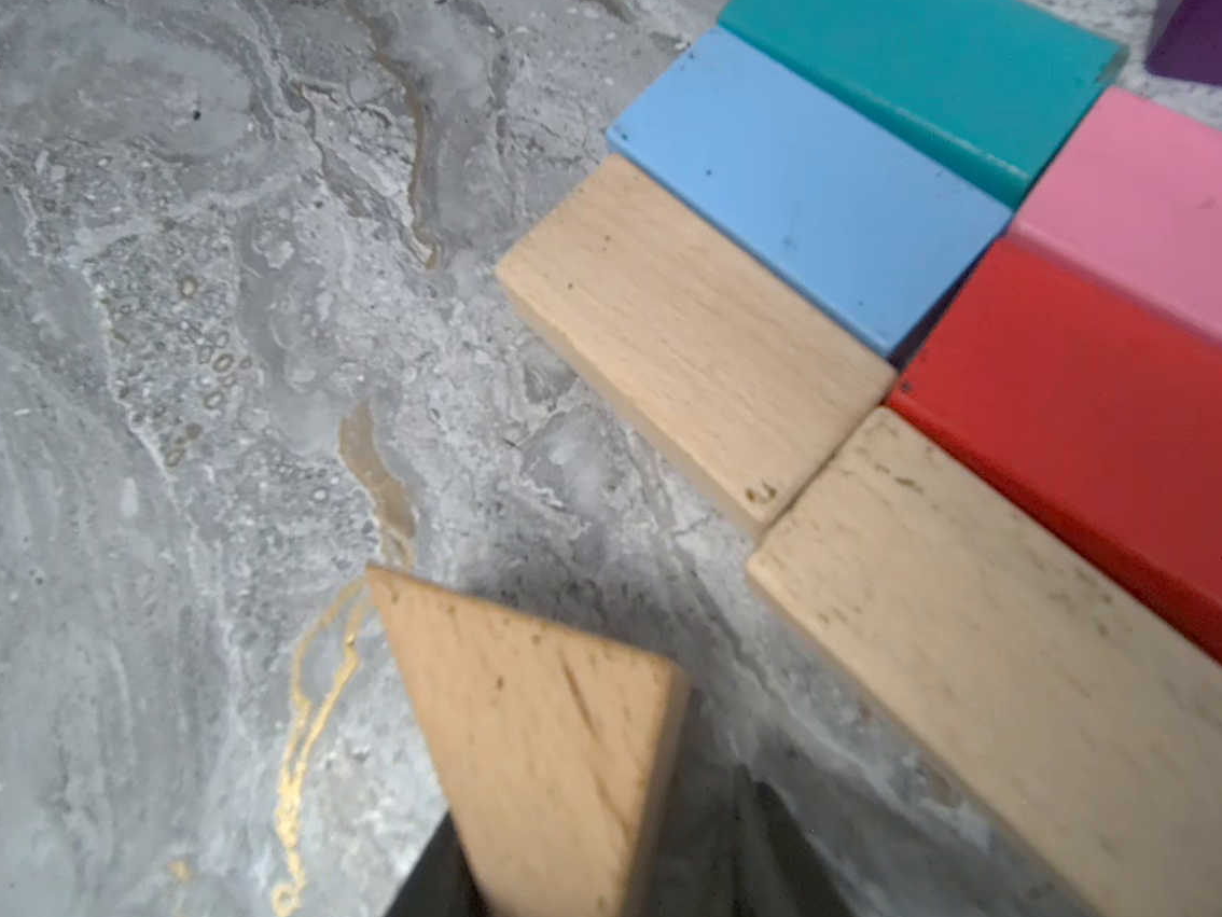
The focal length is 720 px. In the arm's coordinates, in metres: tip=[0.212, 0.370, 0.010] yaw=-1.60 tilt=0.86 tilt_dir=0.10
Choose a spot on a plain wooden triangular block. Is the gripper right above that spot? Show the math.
Plain wooden triangular block: at (546, 736)
Spot straight below the gripper: (622, 831)
Gap right in the image: about -0.005 m
Gap up in the image: about 0.010 m
Image right, in the arm's axes = (cos(yaw), sin(yaw)) = (cos(-1.60), sin(-1.60)) = (-0.029, -1.000)
Image up, in the arm's axes = (-sin(yaw), cos(yaw)) = (1.000, -0.029)
Move = gap right * image right + gap up * image up = -0.005 * (-0.029, -1.000) + 0.010 * (1.000, -0.029) = (0.010, 0.005) m
Goal = tip + move = (0.212, 0.370) + (0.010, 0.005) = (0.222, 0.375) m
Distance to move = sqrt(0.010^2 + 0.005^2) = 0.011 m
Lined up (within 0.02 m)? 0.011 < 0.02, so yes
